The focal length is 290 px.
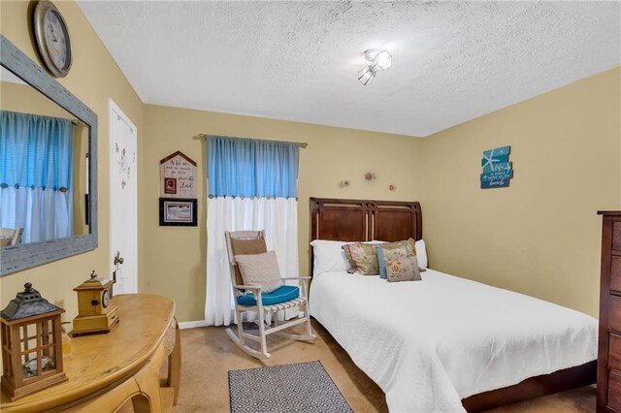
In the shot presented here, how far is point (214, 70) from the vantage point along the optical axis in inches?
89.7

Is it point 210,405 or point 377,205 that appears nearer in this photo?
point 210,405

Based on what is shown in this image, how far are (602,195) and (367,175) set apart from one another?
2.22 meters

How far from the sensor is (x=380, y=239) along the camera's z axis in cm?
380

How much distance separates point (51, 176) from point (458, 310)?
2.45 metres

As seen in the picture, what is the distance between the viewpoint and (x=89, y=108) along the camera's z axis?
166 centimetres

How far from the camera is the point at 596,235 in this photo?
2.20 meters

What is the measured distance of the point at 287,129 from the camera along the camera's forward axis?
349 centimetres

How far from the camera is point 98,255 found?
181 centimetres

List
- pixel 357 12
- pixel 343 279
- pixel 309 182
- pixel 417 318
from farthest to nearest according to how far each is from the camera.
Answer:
pixel 309 182 > pixel 343 279 > pixel 417 318 > pixel 357 12

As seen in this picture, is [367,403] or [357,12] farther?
[367,403]

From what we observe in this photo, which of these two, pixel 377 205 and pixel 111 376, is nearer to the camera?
pixel 111 376

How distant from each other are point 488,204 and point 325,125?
6.84 feet

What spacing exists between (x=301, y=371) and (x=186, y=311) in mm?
1543

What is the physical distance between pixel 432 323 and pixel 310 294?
5.56 ft

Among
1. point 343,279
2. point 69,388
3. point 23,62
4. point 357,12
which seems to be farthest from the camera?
point 343,279

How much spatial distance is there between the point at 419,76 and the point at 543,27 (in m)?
0.80

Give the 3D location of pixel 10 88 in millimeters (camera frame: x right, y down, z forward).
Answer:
(-1041, -409, 988)

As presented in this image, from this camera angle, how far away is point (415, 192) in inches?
162

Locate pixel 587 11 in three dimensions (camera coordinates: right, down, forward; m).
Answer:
(1.51, -1.07, 1.56)

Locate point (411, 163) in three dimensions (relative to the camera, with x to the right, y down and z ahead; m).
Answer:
(1.46, -0.62, 4.09)

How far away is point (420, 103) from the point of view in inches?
114

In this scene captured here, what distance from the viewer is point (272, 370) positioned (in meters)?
2.33
